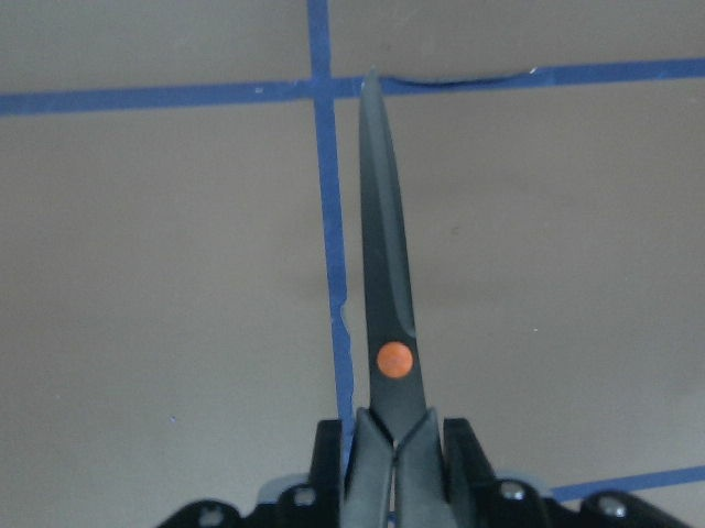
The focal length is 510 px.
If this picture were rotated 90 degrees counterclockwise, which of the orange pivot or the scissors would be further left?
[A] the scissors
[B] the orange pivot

B

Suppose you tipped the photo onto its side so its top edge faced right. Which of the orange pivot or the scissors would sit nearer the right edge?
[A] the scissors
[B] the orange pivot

B

